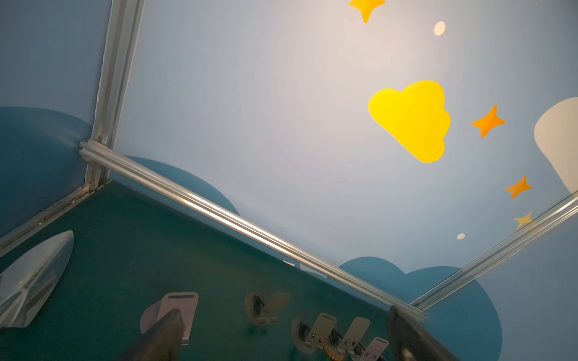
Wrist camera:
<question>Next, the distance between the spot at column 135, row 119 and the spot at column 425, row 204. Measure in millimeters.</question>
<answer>812 mm</answer>
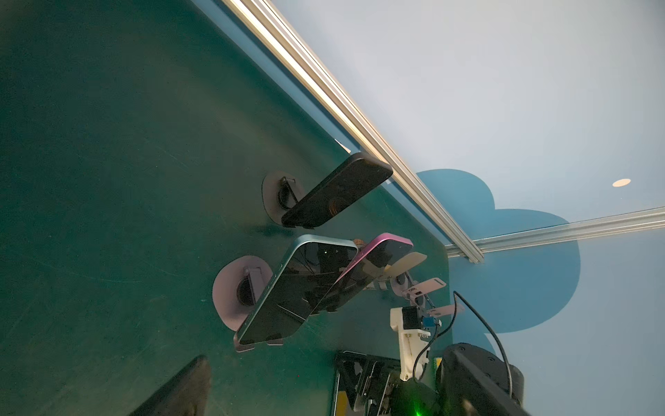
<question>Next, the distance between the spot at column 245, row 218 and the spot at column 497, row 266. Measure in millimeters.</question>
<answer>766 mm</answer>
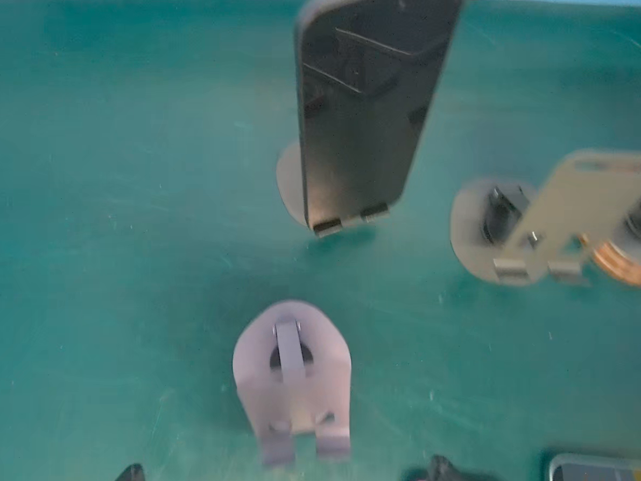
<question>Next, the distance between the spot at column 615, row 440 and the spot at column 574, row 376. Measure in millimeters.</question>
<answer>45 mm</answer>
